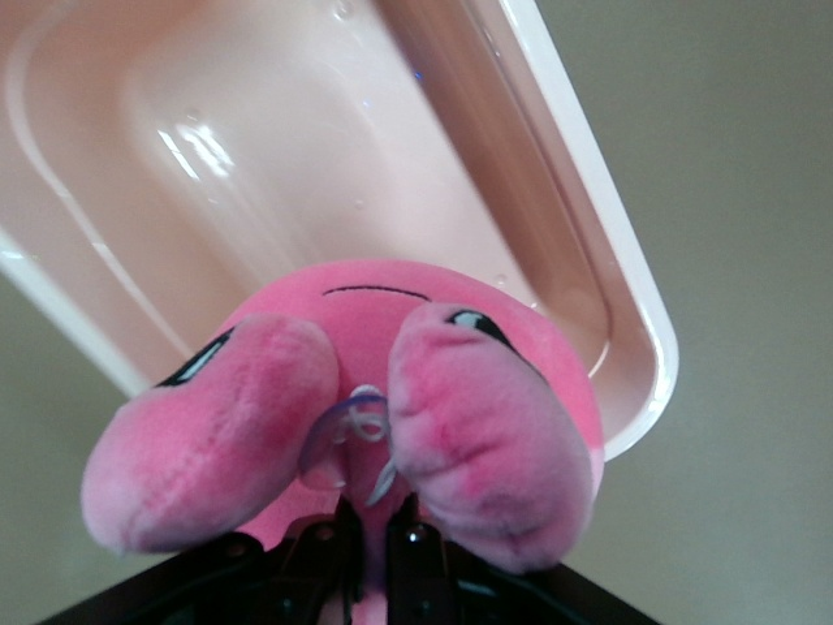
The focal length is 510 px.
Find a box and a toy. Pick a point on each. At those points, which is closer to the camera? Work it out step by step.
Box: at (572, 261), depth ≈ 32.3 cm
Toy: at (392, 391), depth ≈ 11.9 cm
Depths: 11.9 < 32.3
Closer to the camera: toy
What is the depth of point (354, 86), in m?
0.312
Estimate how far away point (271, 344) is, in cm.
11.9
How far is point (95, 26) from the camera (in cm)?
28.7
